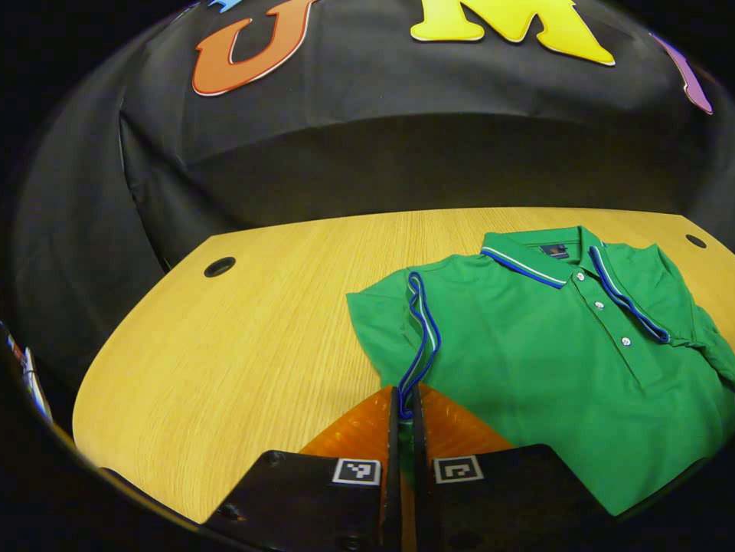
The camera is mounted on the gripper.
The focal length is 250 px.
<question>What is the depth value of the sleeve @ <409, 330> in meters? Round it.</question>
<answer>Depth: 0.17 m.</answer>
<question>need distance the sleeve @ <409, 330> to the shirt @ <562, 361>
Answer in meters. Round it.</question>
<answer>The distance is about 0.12 m.</answer>
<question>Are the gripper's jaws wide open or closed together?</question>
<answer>Closed together, or nearly so</answer>
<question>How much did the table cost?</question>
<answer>The photo can't show what the table cost.</answer>
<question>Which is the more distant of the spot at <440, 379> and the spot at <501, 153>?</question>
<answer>The spot at <501, 153> sits farther back.</answer>
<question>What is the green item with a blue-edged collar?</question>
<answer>A polo shirt</answer>
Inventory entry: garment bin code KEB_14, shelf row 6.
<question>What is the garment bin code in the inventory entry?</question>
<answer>KEB_14</answer>
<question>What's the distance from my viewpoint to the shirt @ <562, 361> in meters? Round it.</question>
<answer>Looks like 0.12 m.</answer>
